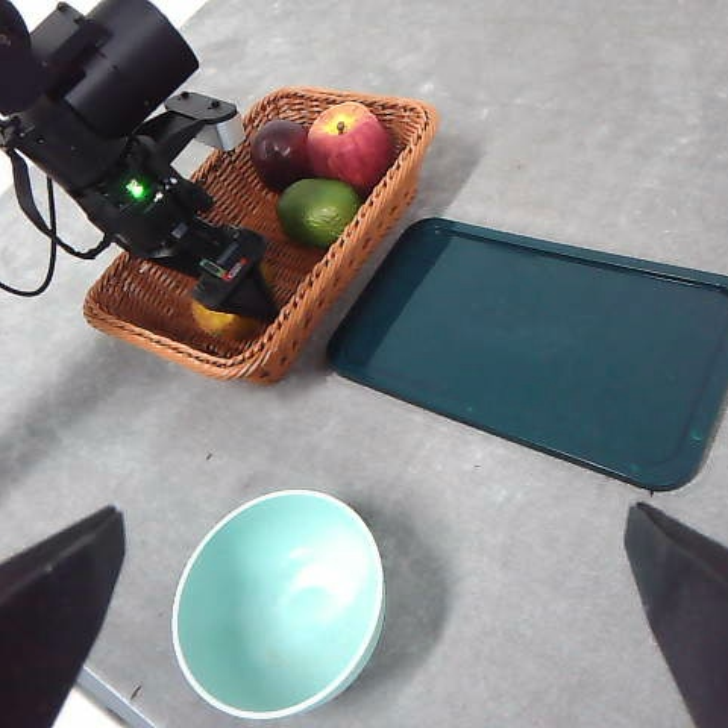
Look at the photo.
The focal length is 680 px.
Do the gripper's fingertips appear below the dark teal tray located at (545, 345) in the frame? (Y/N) Y
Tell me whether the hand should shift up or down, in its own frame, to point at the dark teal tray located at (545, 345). down
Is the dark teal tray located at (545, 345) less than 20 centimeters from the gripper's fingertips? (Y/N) N
